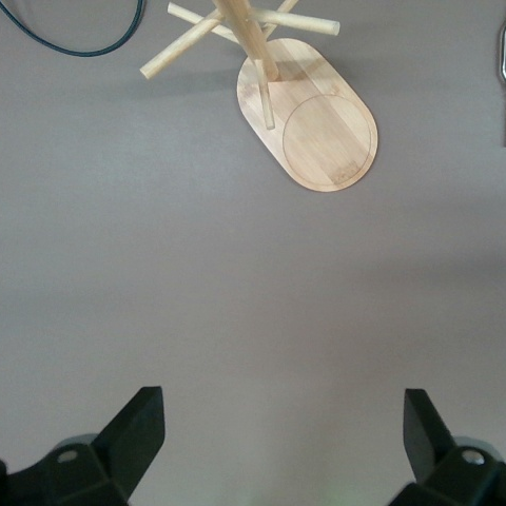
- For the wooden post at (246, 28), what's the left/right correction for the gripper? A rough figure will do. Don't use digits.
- Four centimetres to the left
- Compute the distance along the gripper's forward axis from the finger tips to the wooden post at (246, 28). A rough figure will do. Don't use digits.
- Twenty-one centimetres
